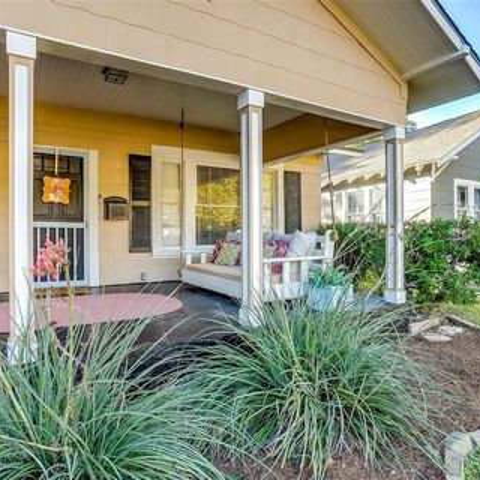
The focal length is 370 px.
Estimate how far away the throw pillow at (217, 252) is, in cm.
611.1
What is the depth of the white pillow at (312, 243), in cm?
497.3
